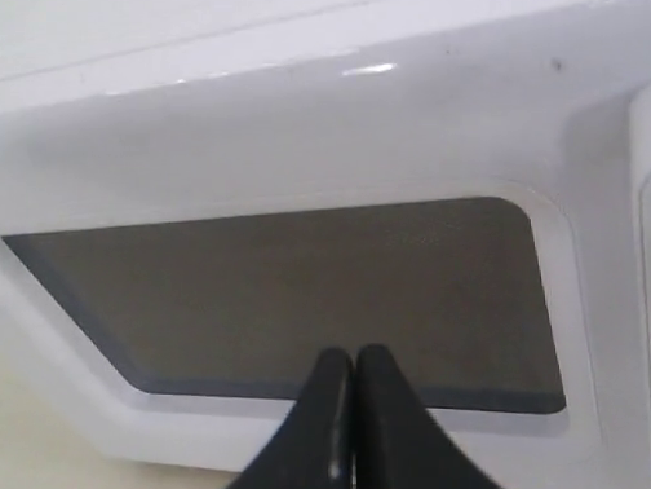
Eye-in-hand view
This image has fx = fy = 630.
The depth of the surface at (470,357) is 9.8 in.
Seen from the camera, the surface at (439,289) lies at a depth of 8.9 in.
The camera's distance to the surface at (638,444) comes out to 9.3 in.
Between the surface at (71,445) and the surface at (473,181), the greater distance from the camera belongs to the surface at (71,445).
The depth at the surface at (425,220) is 7.9 in.
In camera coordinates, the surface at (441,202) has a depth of 7.6 in.
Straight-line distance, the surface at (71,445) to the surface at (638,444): 14.4 in.
